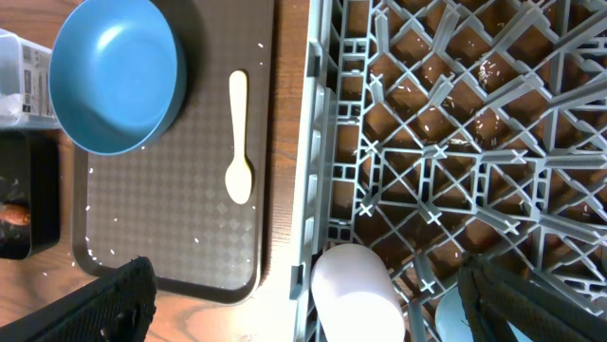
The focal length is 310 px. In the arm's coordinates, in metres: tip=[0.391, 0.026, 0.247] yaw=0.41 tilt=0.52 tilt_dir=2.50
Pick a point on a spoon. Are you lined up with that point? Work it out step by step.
Spoon: pixel (239, 177)
Where the gripper would land: (362, 207)
Error right in the picture: about -0.148 m
Error up in the picture: about 0.030 m
Picture right, in the arm's axes = (cos(yaw), sin(yaw)) = (cos(0.41), sin(0.41)) = (0.917, 0.399)
Picture up, in the arm's axes = (-sin(yaw), cos(yaw)) = (-0.399, 0.917)
Move = error right * picture right + error up * picture up = -0.148 * (0.917, 0.399) + 0.030 * (-0.399, 0.917) = (-0.148, -0.032) m
Goal = tip + move = (0.391, 0.026) + (-0.148, -0.032) = (0.243, -0.006) m
Distance to move = sqrt((-0.148)^2 + (-0.032)^2) = 0.151 m
Lined up (within 0.02 m)? 0.151 >= 0.02, so no
